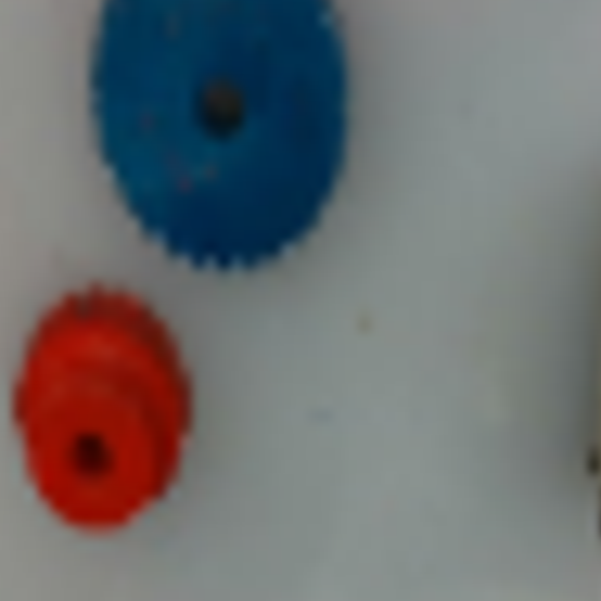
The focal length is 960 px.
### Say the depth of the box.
No box in view, so I can't say.

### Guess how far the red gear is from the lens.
0.284 metres.

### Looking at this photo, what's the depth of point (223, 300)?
0.300 metres.

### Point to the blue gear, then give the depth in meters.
(223, 83), 0.264 metres

